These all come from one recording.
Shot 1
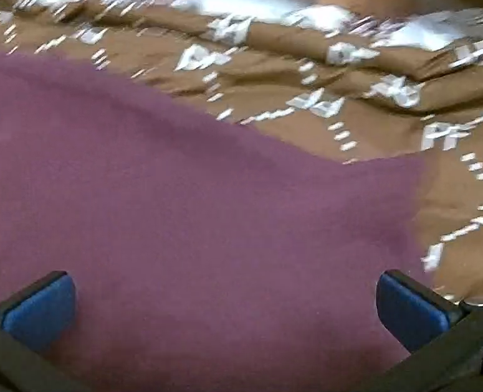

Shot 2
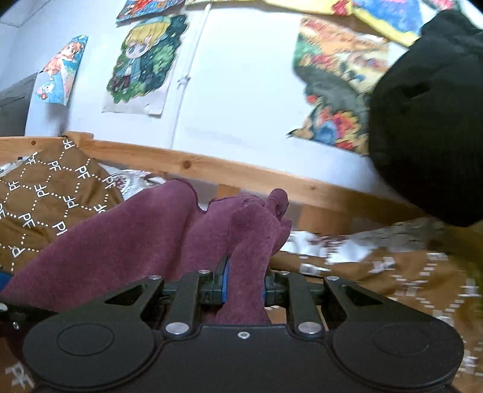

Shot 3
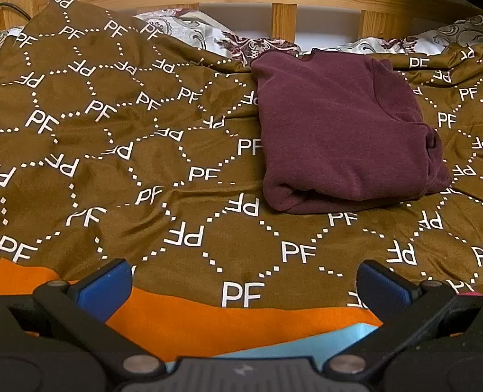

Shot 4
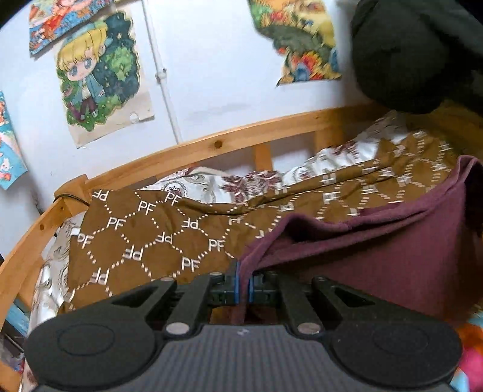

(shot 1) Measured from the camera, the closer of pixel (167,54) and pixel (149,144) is pixel (149,144).
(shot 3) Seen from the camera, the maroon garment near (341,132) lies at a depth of 35.4 cm.
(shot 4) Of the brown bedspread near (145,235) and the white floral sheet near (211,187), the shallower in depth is the brown bedspread.
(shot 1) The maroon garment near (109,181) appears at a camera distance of 27.5 cm.
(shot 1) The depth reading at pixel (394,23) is 45.2 cm.
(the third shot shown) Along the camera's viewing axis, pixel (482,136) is 42.2 cm out.
